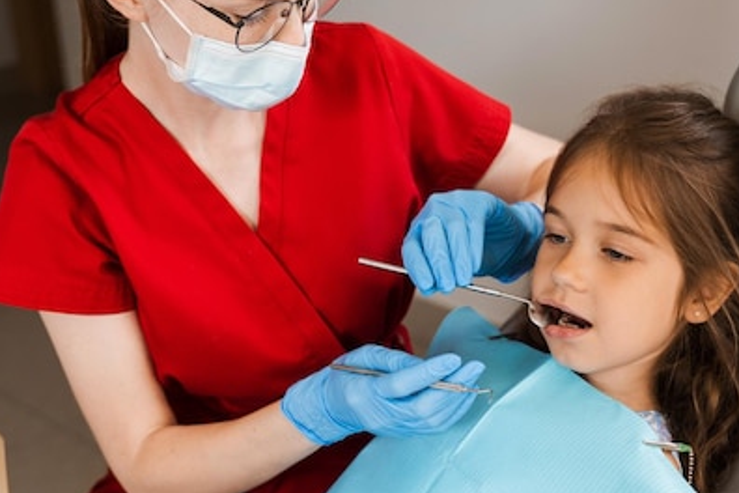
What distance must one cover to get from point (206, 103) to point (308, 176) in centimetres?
15

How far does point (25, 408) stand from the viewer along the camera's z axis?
2.90m

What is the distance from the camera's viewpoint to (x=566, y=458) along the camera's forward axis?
1267 mm

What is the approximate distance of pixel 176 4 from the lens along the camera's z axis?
1.30 m

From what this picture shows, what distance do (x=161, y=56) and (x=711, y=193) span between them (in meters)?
0.61

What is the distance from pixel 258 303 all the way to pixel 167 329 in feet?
0.36

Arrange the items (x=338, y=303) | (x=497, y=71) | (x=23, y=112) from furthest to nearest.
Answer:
(x=23, y=112)
(x=497, y=71)
(x=338, y=303)

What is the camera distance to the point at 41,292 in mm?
1363

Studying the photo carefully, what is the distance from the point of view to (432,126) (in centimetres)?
159

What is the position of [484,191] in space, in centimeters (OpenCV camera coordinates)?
(15, -7, 159)

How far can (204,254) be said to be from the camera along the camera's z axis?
4.69 ft

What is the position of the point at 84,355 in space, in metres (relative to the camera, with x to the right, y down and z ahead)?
(-0.32, 0.12, 1.40)

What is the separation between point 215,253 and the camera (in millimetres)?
1434

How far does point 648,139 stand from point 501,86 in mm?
1241

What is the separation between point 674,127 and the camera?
4.31 ft

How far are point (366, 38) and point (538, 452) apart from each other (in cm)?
57

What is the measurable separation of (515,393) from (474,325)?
0.16 metres

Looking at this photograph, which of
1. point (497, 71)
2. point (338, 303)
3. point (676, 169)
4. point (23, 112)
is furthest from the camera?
point (23, 112)

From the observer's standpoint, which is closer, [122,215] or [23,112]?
[122,215]

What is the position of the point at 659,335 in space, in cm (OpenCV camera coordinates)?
(31, 10, 133)

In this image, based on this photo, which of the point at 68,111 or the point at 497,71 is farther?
the point at 497,71

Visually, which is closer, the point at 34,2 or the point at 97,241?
the point at 97,241

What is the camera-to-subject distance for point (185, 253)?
1420 millimetres
